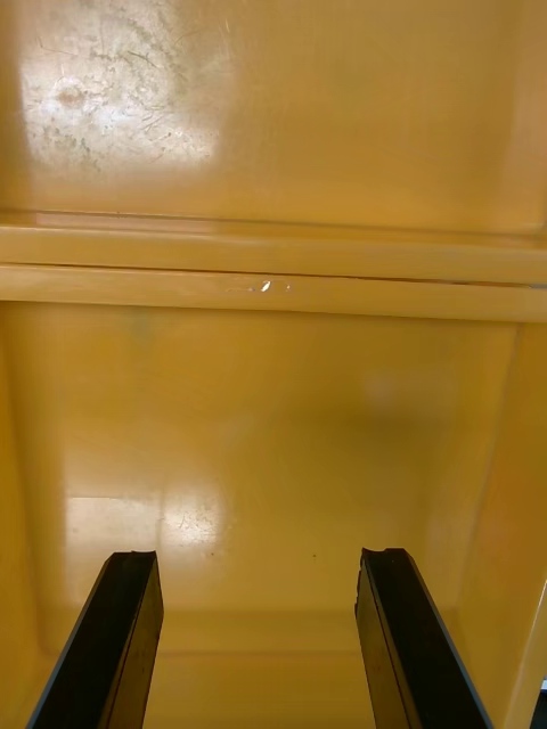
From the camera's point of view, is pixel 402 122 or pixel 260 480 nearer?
pixel 402 122

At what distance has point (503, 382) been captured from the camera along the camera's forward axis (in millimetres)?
275

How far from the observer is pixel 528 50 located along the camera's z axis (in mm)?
222

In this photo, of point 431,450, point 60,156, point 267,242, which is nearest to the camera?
point 267,242

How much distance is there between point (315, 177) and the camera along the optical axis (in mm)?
235

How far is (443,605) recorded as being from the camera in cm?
32.5

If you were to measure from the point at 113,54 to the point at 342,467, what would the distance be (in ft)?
0.859

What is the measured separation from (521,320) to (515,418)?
0.331 feet

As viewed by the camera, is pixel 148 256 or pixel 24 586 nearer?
pixel 148 256

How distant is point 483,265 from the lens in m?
0.188

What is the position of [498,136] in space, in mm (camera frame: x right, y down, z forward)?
(124, -114, 233)

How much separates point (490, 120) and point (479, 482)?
0.717ft

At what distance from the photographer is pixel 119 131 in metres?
0.226

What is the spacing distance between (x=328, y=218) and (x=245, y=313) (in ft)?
0.228

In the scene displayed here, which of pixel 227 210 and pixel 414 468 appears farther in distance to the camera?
pixel 414 468

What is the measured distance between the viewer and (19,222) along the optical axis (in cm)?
20.5

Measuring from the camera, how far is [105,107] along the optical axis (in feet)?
0.729

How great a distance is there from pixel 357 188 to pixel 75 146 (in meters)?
0.147

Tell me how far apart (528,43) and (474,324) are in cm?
14.4

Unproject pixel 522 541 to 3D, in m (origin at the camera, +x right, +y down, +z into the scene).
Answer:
(0.154, 0.112, 0.262)

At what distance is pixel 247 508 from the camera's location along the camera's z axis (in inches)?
11.53

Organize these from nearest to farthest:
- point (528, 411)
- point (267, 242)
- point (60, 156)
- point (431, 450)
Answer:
1. point (267, 242)
2. point (60, 156)
3. point (528, 411)
4. point (431, 450)

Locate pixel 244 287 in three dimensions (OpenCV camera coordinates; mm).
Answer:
(-8, -27, 187)
